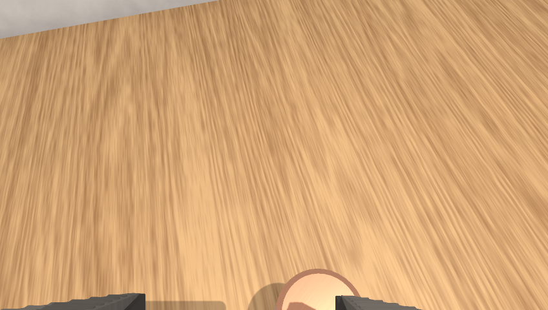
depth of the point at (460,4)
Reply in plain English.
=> From where the picture was taken, the point at (460,4) is about 22.0in away.
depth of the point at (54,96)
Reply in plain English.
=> From where the picture was taken, the point at (54,96) is about 19.0in away.
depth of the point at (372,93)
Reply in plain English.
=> From where the picture was taken, the point at (372,93) is about 18.2in away.
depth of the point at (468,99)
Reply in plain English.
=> From where the picture was taken, the point at (468,99) is about 17.8in away.
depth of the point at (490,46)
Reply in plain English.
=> From where the picture was taken, the point at (490,46) is about 19.8in away.
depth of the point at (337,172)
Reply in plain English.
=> From where the picture was taken, the point at (337,172) is about 15.8in away.
